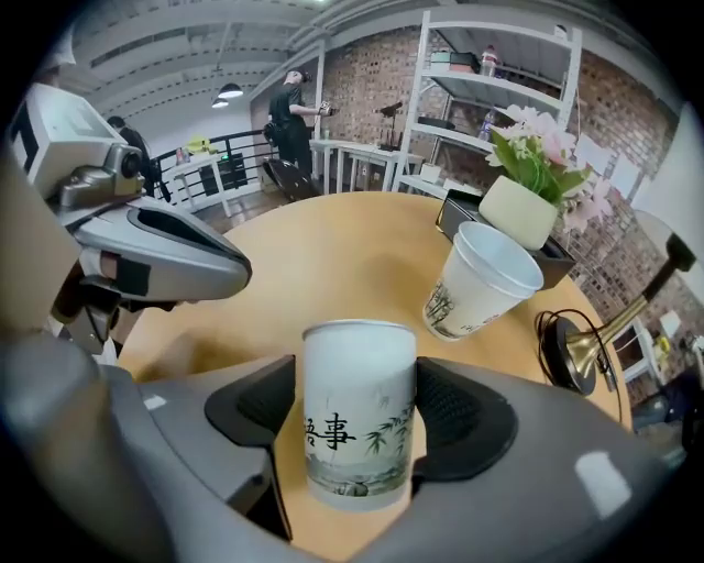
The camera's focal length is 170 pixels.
- Is it the point at column 322, row 188 or the point at column 406, row 246 that's closer to the camera?
[A] the point at column 322, row 188
[B] the point at column 406, row 246
- [B] the point at column 406, row 246
- Say how much deeper the point at column 365, row 132 sits than the point at column 359, row 230.
[A] 316 centimeters
[B] 154 centimeters
[C] 220 centimeters
- [B] 154 centimeters
- Quick one: how much further out is the point at column 230, row 150 than the point at column 292, row 229?
[A] 60 centimeters
[B] 94 centimeters
[C] 229 centimeters
[D] 146 centimeters
- [D] 146 centimeters
- please estimate depth for the point at column 464, row 258
[A] 3 centimeters
[B] 10 centimeters
[C] 5 centimeters
[D] 2 centimeters
- [B] 10 centimeters
- What's the length of the vector from the point at column 292, row 229 to the point at column 230, row 150?
[A] 288 centimeters
[B] 198 centimeters
- [A] 288 centimeters
